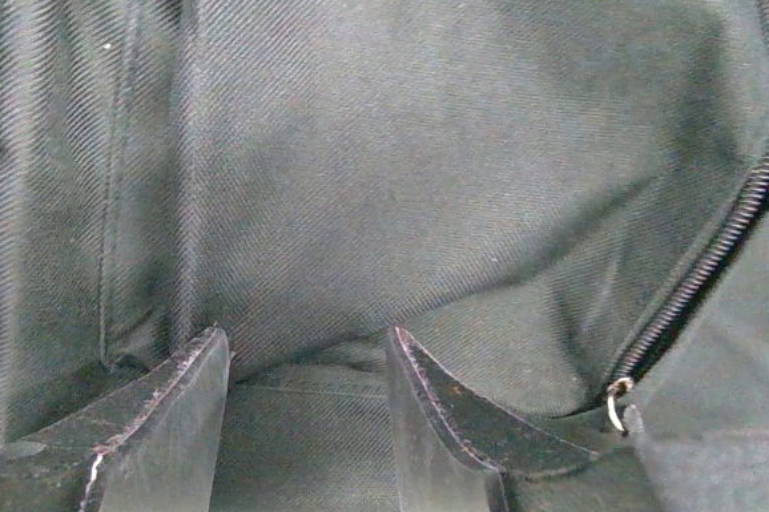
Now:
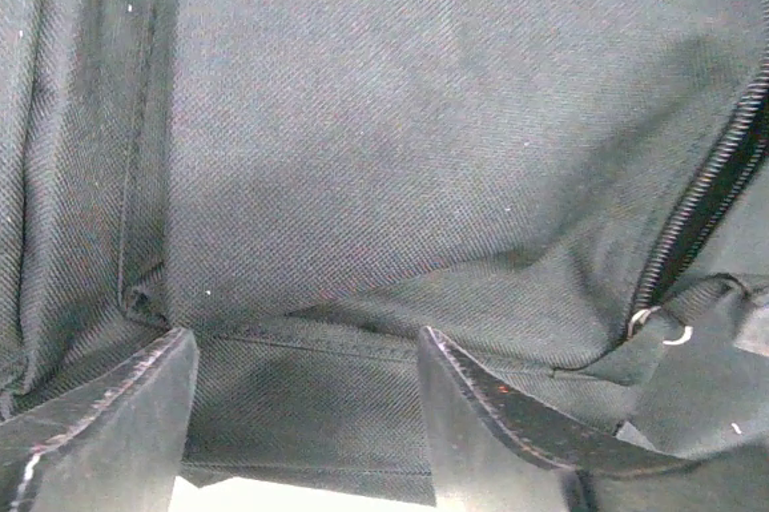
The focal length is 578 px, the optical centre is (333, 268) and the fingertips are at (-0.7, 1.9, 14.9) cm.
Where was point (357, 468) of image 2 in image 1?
out of view
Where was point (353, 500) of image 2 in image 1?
out of view
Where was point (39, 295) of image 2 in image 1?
[9, 359]
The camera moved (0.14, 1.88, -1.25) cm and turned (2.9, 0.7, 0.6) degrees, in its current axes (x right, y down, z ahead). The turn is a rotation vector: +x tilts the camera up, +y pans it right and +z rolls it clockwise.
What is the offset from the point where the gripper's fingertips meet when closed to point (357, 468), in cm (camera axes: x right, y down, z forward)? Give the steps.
Match in image 1: out of view, so can't triangulate
Depth ~ 18.4 cm
Right of the camera = (x - centre x) * depth / focal length = (357 - 333) * 18.4 / 578 = 0.8 cm
Down from the camera = (y - centre y) * depth / focal length = (468 - 268) * 18.4 / 578 = 6.4 cm
From the fingertips = (right, down, depth) - fingertips = (0.8, 6.4, 18.4) - (-0.7, 1.9, 14.9) = (1.5, 4.5, 3.5) cm
Between the fingers? no
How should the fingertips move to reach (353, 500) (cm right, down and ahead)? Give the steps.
Match in image 1: out of view, so can't triangulate
Depth ~ 24.5 cm
Right of the camera = (x - centre x) * depth / focal length = (353 - 333) * 24.5 / 578 = 0.8 cm
Down from the camera = (y - centre y) * depth / focal length = (500 - 268) * 24.5 / 578 = 9.8 cm
From the fingertips = (right, down, depth) - fingertips = (0.8, 9.8, 24.5) - (-0.7, 1.9, 14.9) = (1.5, 7.9, 9.6) cm
Between the fingers? no
